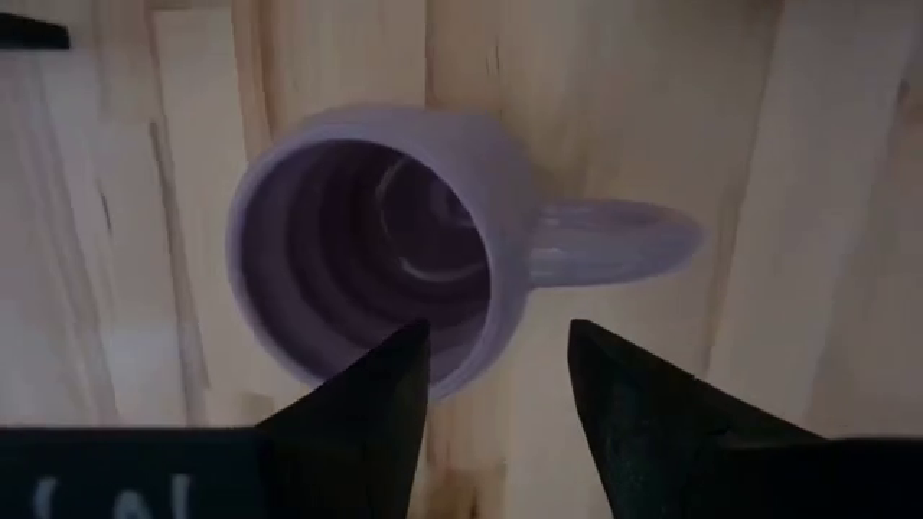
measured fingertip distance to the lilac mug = 0.116 m
